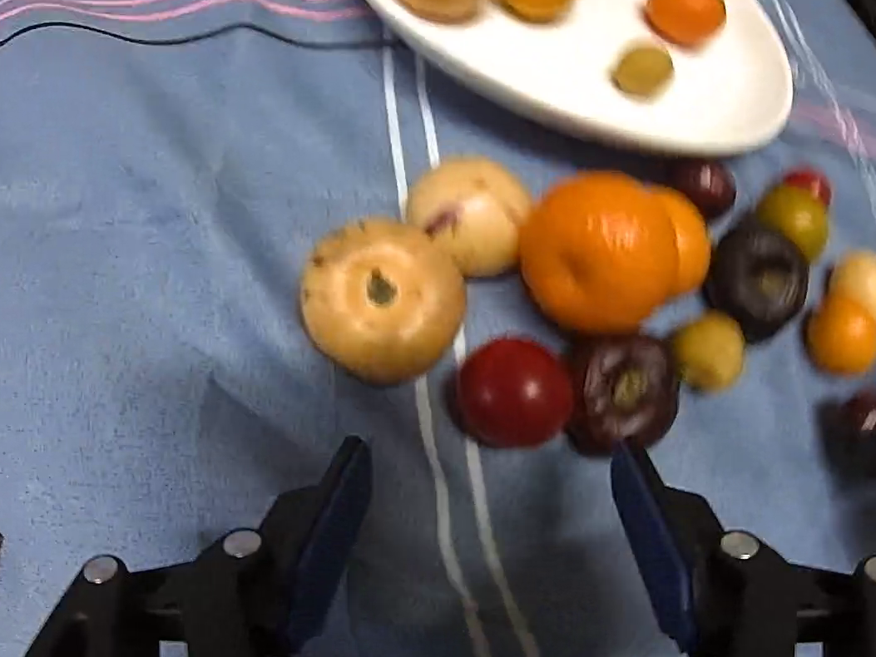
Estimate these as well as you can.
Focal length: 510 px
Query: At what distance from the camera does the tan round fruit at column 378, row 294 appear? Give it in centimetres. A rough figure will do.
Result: 13cm.
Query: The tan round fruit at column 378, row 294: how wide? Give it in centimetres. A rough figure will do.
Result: 4cm.
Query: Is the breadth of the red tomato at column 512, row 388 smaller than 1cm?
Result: No.
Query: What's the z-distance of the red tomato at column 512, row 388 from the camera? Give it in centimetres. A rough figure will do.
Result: 13cm.
